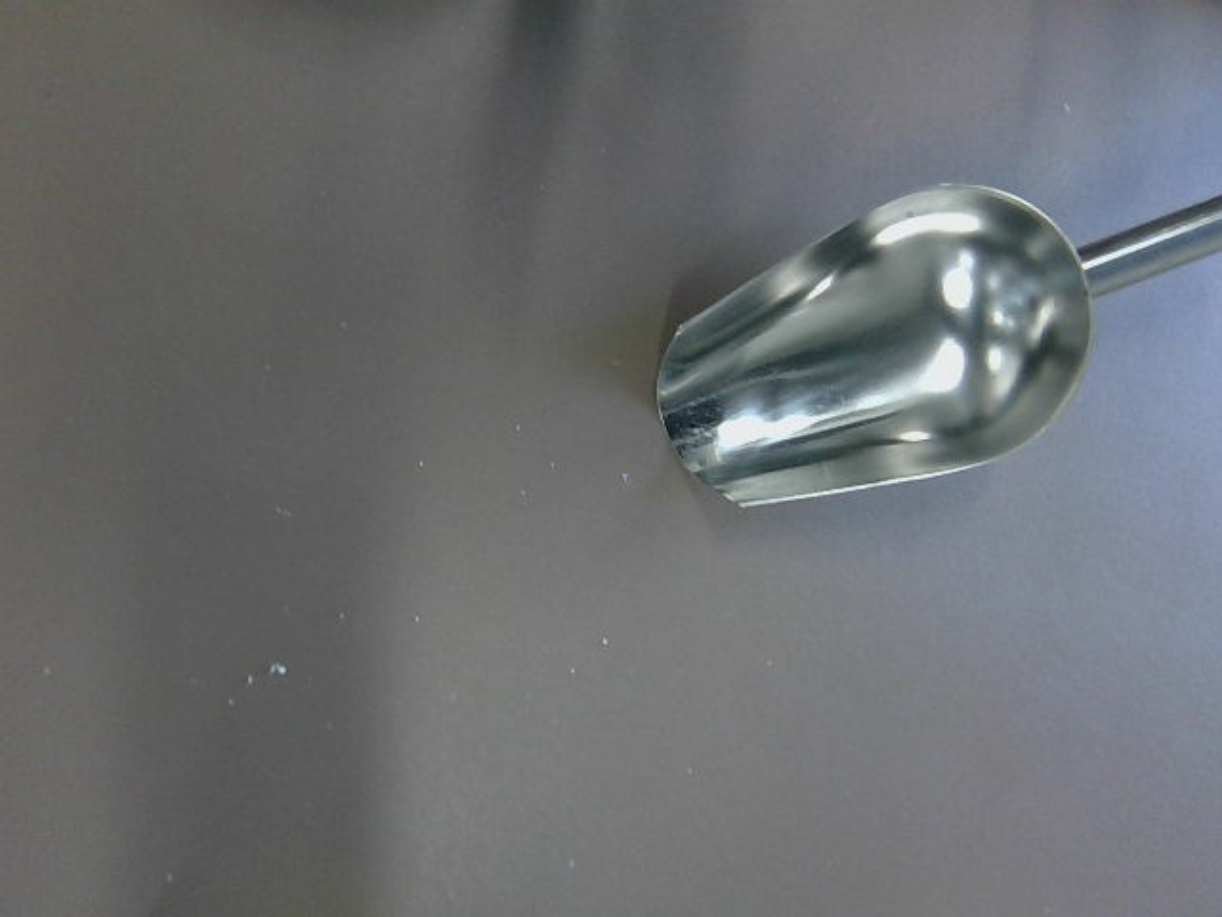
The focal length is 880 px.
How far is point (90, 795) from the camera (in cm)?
31.3
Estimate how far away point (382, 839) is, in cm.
32.6
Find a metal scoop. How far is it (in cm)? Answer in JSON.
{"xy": [913, 344], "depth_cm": 31.3}
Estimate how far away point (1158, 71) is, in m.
0.348
